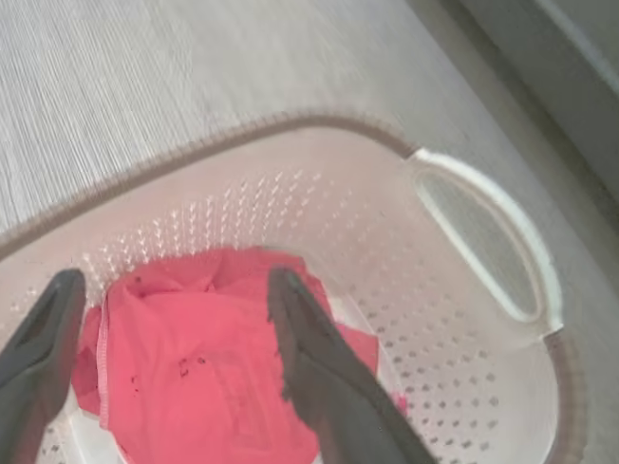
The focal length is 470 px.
Operator: How far away does the spot at pixel 333,386 sit from the point where this was shot, in m?
Robot: 0.075
Operator: what is distance of the spot at pixel 73,159 to the camera
Use m.
Robot: 0.390
Operator: If I'm looking through this camera, how far away is the spot at pixel 270,417, in m?
Robot: 0.289
Operator: Quick check: how far is the spot at pixel 73,159 from the spot at pixel 491,63, in m?
Robot: 0.440
Operator: Depth-wise, which is further back, the spot at pixel 97,381 or the spot at pixel 491,63?
Robot: spot at pixel 491,63
Operator: What's the distance from my viewpoint to the spot at pixel 87,86, in m?
Robot: 0.421
Operator: What's the range from the camera to the spot at pixel 271,22, in m?
Robot: 0.505
